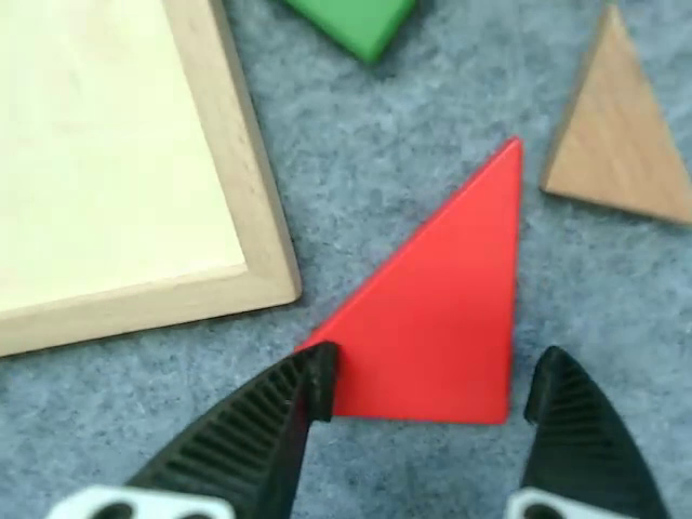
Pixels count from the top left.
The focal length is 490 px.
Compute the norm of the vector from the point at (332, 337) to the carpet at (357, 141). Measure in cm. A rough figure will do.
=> They're about 5 centimetres apart.
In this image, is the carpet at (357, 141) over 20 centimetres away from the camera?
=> No.
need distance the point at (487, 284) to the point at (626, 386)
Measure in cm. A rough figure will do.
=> 5 centimetres or so.
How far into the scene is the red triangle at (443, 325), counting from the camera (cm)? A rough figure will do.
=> 12 centimetres.
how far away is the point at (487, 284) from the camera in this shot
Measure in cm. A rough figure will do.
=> Looks like 11 centimetres.
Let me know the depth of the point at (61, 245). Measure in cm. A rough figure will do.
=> About 12 centimetres from the camera.
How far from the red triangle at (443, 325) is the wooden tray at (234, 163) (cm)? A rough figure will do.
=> Just about 6 centimetres.
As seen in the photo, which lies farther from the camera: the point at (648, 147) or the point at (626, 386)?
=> The point at (626, 386) is the more distant one.
